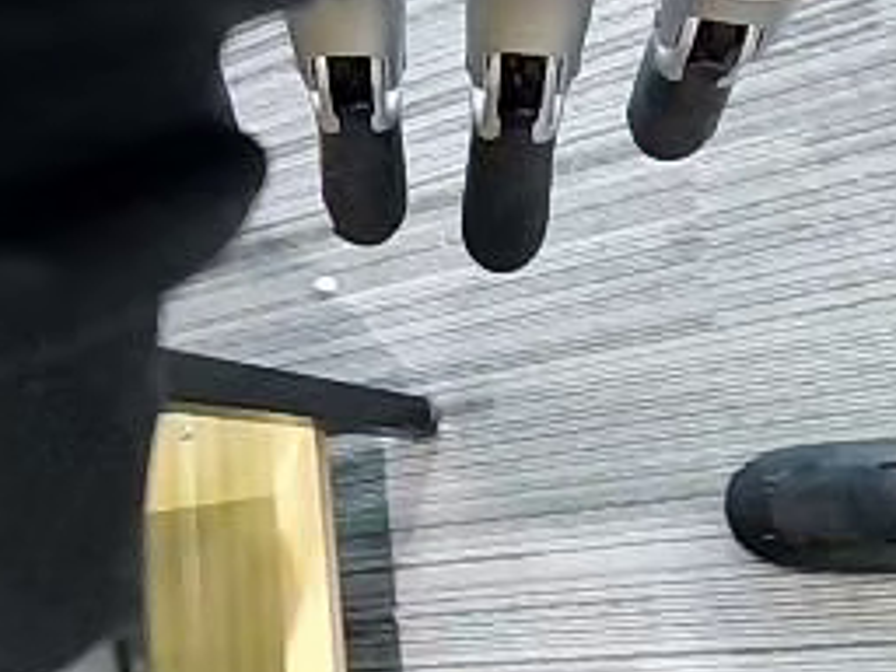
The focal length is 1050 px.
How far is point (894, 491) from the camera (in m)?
0.50
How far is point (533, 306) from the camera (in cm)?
63.6
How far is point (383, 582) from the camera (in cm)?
66.0
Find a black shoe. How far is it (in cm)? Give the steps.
Pixel: (859, 509)
Endpoints: (840, 442), (840, 572)
Size in pixels = 572 - 442 = 130 px
Actual size: about 6.4 cm
Distance from the camera = focal length * actual size / size in pixels = 1050 * 6.4 / 130 = 51.7 cm
